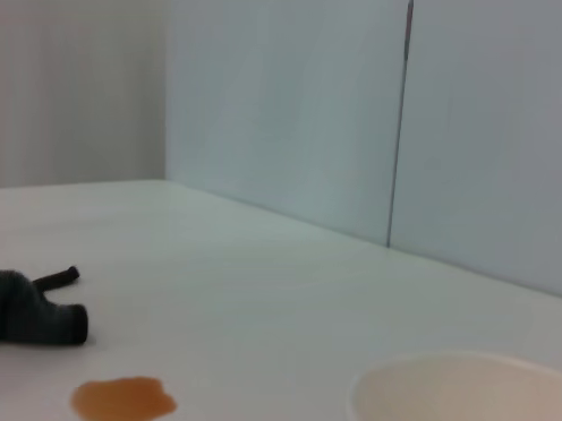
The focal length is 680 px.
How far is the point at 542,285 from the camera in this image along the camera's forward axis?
535 mm

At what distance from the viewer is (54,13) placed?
1378 mm

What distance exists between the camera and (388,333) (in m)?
0.438

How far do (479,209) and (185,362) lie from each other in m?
0.303

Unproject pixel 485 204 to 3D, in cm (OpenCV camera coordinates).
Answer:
(16.9, -0.5, 56.3)

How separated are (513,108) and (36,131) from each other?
4.002 ft

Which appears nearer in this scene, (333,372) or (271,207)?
(333,372)

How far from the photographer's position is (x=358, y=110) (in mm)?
653

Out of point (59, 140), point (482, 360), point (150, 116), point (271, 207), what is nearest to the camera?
point (482, 360)

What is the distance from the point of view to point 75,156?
1437 millimetres

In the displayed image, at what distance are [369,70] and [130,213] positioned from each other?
0.950 ft

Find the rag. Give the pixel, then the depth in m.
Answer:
(0, 306), 0.375 m

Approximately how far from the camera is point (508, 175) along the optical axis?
545 mm

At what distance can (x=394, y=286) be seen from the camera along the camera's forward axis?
1.753 ft

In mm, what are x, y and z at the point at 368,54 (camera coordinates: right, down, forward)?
(81, -144, 637)

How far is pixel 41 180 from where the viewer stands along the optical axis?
1.558 metres

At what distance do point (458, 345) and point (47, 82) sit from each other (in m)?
1.232

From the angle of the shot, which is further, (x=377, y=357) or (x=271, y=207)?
(x=271, y=207)
